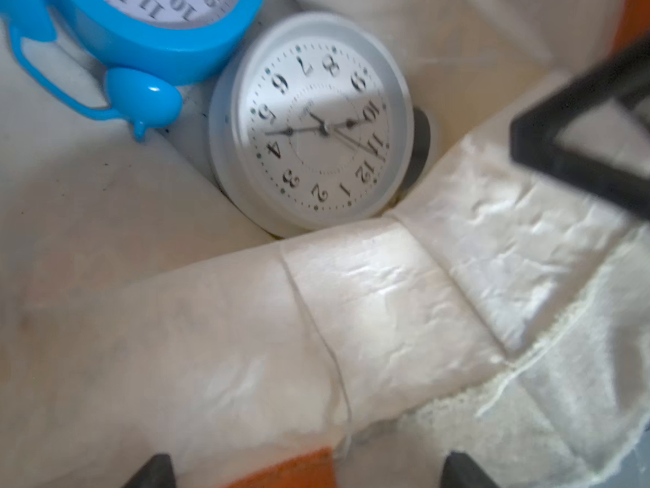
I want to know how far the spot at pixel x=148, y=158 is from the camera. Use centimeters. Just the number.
20.3

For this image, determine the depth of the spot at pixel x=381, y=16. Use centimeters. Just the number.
21.7

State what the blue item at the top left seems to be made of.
It seems to be made of glossy plastic or painted metal.

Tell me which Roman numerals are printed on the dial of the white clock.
The white clock's dial has ordinary Arabic numerals, not Roman ones.

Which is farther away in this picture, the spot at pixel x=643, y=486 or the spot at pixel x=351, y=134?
spot at pixel x=643, y=486

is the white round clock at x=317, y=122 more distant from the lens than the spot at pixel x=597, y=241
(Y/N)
Y

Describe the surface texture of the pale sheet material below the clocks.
It is creased and wrinkled, with fold lines running across it.

